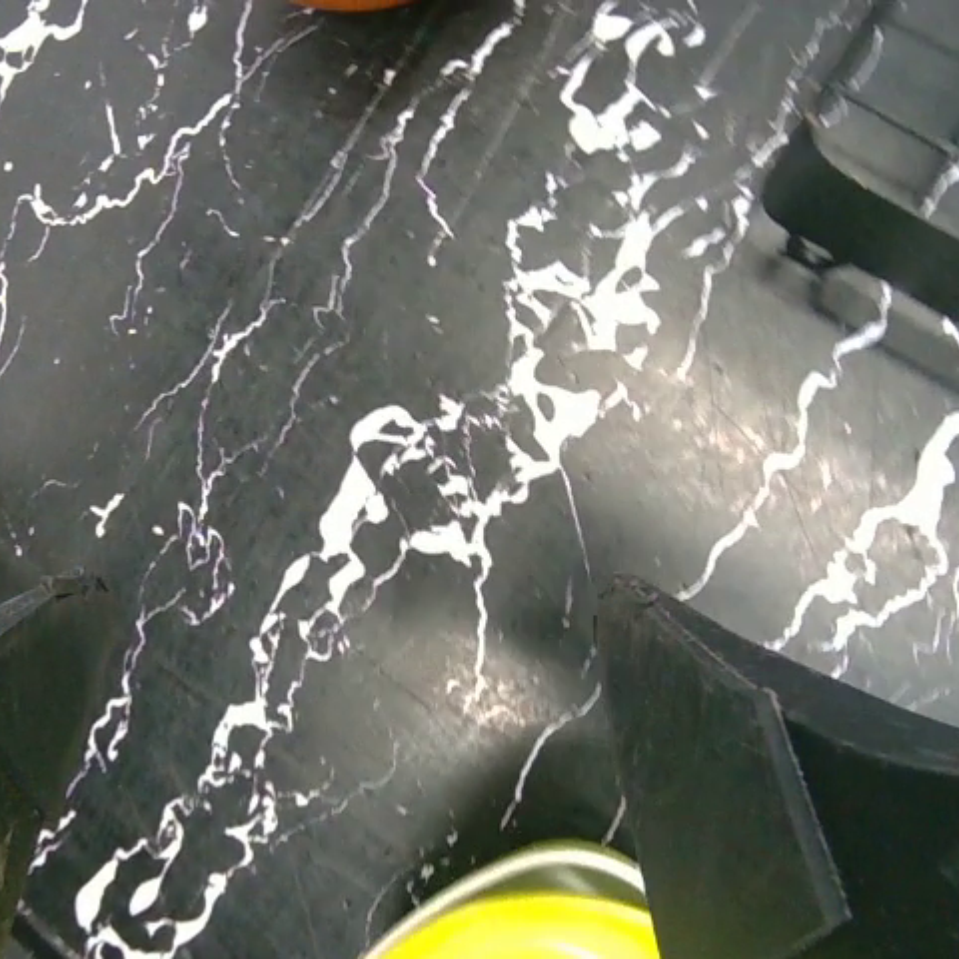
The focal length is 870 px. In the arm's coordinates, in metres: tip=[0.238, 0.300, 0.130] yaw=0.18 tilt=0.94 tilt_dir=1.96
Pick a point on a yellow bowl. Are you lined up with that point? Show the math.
Yellow bowl: pixel (562, 914)
Going straight down, the gripper lands at: (464, 562)
Offset right in the image ≈ 0.032 m
Offset up in the image ≈ -0.074 m
Image right, in the arm's axes = (cos(yaw), sin(yaw)) = (cos(0.18), sin(0.18)) = (0.984, 0.179)
Image up, in the arm's axes = (-sin(yaw), cos(yaw)) = (-0.179, 0.984)
Move = offset right × image right + offset up × image up = 0.032 × (0.984, 0.179) + (-0.074) × (-0.179, 0.984) = (0.045, -0.067) m
Goal = tip + move = (0.238, 0.300) + (0.045, -0.067) = (0.283, 0.233) m
Distance to move = √(0.045² + (-0.067)²) = 0.081 m
Lined up (within 0.02 m)? 0.081 ≥ 0.02, so no
